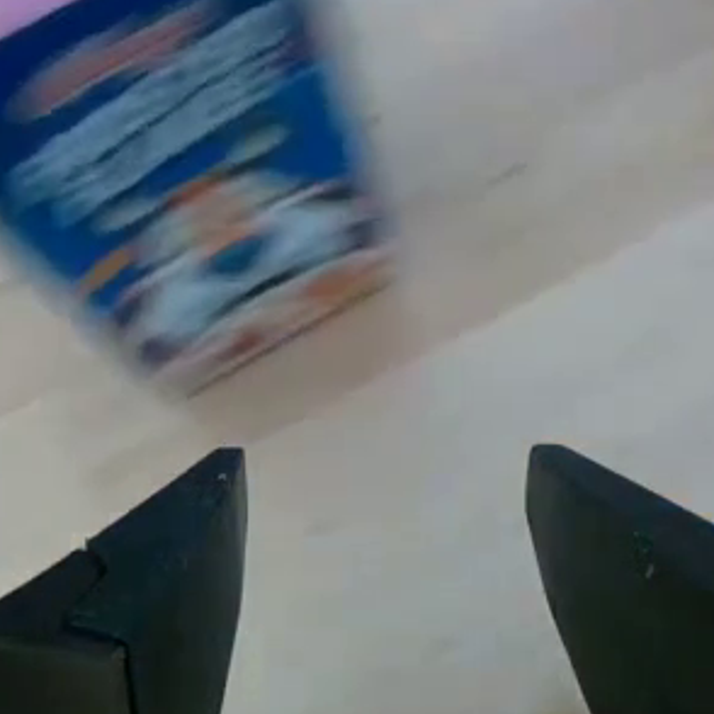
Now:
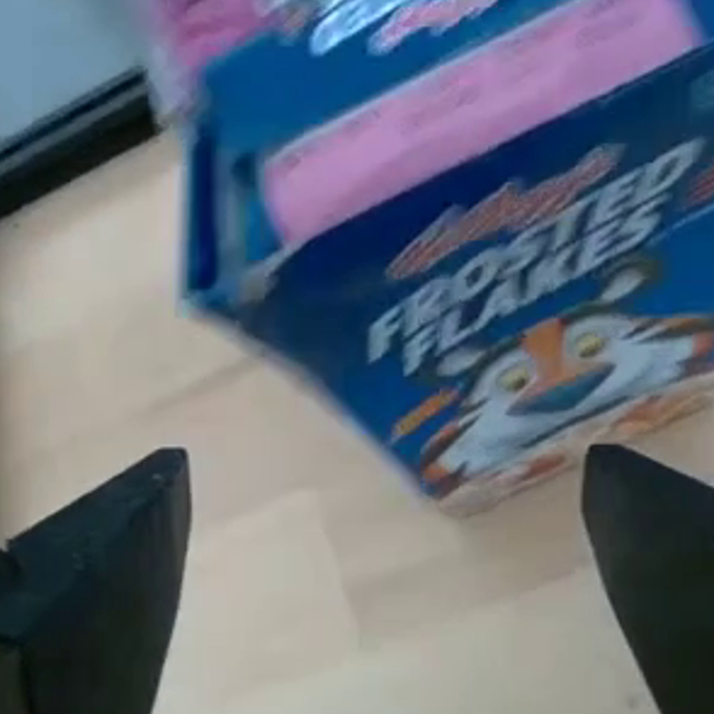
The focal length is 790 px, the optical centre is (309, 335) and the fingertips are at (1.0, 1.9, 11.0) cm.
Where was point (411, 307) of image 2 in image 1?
[50, 158]
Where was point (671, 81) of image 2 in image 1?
out of view
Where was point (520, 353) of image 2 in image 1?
[178, 213]
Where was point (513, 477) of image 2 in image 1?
[220, 352]
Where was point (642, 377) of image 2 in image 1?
[307, 247]
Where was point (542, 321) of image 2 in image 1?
[188, 181]
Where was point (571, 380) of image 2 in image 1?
[238, 245]
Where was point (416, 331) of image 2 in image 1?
[63, 183]
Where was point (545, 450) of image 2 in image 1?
[240, 323]
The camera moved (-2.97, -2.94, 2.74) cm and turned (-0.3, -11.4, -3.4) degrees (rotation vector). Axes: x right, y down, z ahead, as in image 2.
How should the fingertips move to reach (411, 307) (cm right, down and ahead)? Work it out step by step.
In image 1: (50, 158)
Lens distortion: small
With the camera's turn undone = (50, 158) rotated by (0.3, 11.4, 3.4) degrees = (226, 151)
Parallax in x = 226 − 411 = -185 px
Pixels from centre = 226 − 309 = -83 px
Depth = (focal length × move right − pixels from centre × move ahead) / parallax = (790 × (-2.97) − (-83) × 2.74) / (-185) = (-2346.3 − (-227.42)) / (-185) = -2118.88 / (-185) = 11.5 cm
Right of the camera = (x − centre x) × depth / focal length = (411 − 309) × 11.5 / 790 = 1.5 cm
Down from the camera = (y − centre y) × depth / focal length = (307 − 335) × 11.5 / 790 = -0.4 cm
From the fingertips = (right, down, depth) − fingertips = (1.5, -0.4, 11.5) − (1.0, 1.9, 11.0) = (0.5, -2.3, 0.5) cm
If I closed now, would that point be between the fingertips? no
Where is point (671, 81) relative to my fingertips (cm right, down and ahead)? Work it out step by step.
In image 1: out of view, so can't triangulate
Depth by eye ≈ 9.1 cm
Right of the camera = (x − centre x) × depth / focal length = (671 − 309) × 9.1 / 790 = 4.2 cm
Down from the camera = (y − centre y) × depth / focal length = (81 − 335) × 9.1 / 790 = -2.9 cm
From the fingertips = (right, down, depth) − fingertips = (4.2, -2.9, 9.1) − (1.0, 1.9, 11.0) = (3.2, -4.8, -1.9) cm
If I closed now, would that point be between the fingertips? no
